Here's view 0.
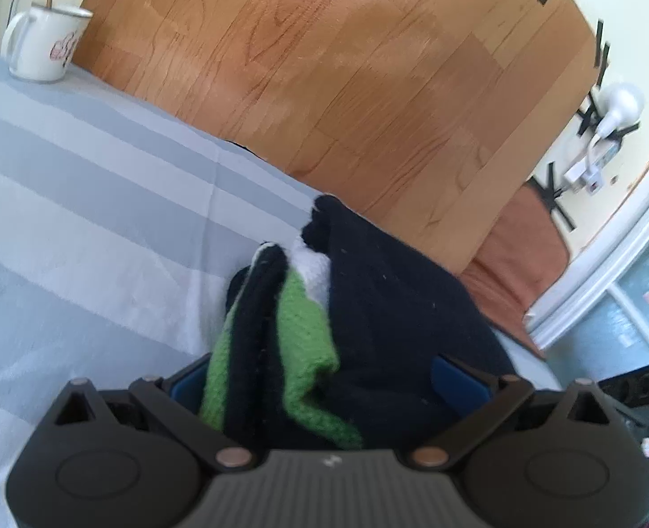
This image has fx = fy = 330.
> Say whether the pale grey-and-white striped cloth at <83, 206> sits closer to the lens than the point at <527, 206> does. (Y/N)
Y
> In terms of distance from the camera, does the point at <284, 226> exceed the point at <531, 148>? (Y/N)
N
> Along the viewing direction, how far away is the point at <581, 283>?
approximately 64cm
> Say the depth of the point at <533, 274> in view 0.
approximately 65cm
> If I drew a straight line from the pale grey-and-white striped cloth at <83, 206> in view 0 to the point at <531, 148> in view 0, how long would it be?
approximately 62cm
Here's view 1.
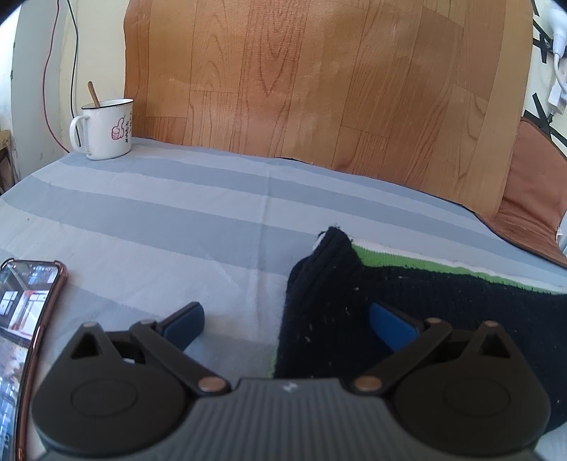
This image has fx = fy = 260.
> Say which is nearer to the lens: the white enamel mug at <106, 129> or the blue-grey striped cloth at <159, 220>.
the blue-grey striped cloth
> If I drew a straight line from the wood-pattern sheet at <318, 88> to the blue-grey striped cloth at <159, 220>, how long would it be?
approximately 31cm
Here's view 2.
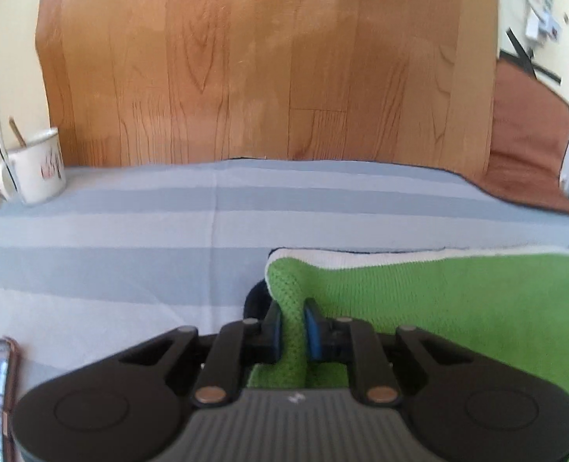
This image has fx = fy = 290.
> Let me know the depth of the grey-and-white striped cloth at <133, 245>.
approximately 24cm
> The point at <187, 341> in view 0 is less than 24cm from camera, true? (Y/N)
Y
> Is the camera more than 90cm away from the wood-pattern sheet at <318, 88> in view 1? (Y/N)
N
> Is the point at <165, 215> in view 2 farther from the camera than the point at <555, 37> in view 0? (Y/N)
N
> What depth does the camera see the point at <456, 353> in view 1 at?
approximately 8cm
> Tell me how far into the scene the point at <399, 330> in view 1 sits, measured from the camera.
approximately 11cm
